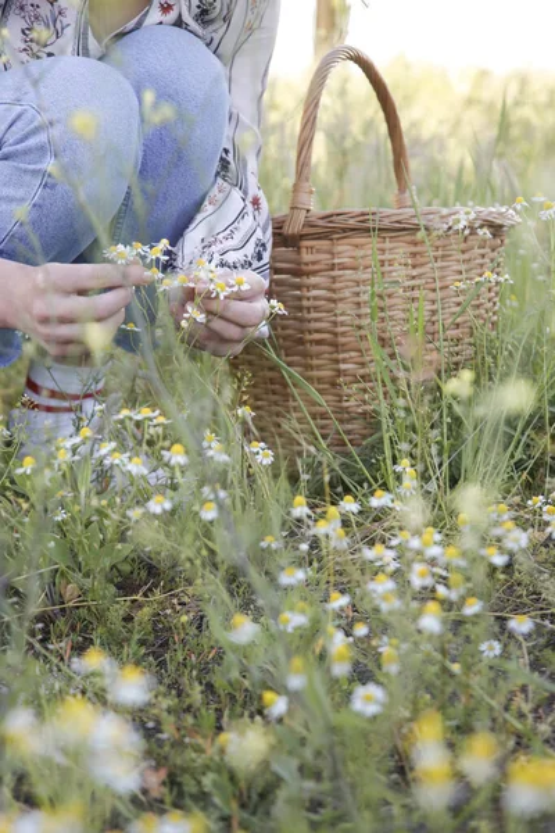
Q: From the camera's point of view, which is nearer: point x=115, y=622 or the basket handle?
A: Point x=115, y=622.
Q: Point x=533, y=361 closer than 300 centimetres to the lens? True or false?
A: True.
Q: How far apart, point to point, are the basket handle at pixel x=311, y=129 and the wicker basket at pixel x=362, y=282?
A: 17 centimetres.
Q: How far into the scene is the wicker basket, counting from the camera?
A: 144 centimetres.
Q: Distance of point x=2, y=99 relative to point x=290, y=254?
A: 33 centimetres.
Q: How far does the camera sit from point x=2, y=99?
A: 134 centimetres.
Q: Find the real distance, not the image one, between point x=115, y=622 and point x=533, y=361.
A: 57 centimetres.
